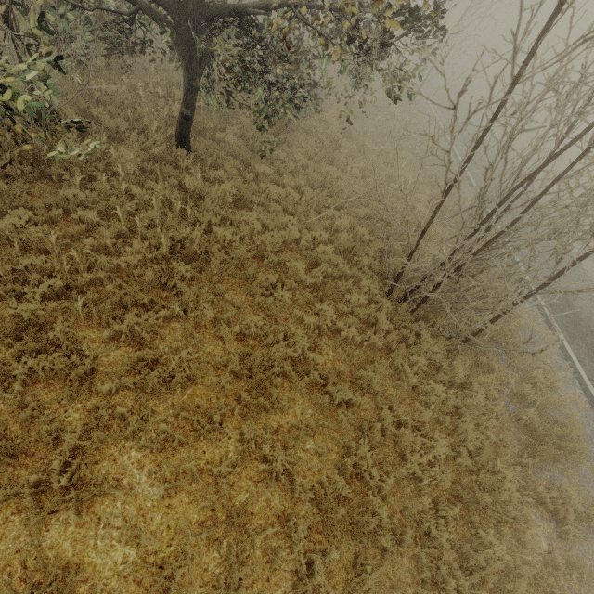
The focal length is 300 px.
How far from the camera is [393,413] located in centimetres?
634

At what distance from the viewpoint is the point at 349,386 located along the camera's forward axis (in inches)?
240

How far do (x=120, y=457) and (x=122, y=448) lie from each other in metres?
0.11

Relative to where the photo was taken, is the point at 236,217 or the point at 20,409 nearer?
the point at 20,409

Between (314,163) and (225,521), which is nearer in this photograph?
(225,521)

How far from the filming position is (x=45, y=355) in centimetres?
451

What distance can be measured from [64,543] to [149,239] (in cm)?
542

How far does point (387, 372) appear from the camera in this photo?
6.34 metres

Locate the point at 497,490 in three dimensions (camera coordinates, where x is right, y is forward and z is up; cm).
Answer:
(393, 581, -379)

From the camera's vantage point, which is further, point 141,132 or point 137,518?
point 141,132

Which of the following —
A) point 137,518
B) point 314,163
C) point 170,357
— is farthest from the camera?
point 314,163

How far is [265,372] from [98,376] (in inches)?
113

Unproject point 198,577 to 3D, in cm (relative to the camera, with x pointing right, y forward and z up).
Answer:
(-133, 399, -377)

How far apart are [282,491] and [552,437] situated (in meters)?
6.20

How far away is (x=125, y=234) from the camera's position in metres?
6.76

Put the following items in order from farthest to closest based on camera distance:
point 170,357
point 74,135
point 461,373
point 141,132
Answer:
1. point 141,132
2. point 74,135
3. point 461,373
4. point 170,357

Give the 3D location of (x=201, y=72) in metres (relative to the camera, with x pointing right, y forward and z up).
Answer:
(-2.50, 7.82, 5.90)

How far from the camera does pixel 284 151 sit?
10.9 metres

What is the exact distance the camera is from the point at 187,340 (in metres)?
5.83

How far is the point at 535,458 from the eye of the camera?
665 centimetres

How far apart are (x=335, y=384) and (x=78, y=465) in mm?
4543

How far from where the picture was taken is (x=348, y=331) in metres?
7.14

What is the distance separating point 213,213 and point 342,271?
12.8 feet
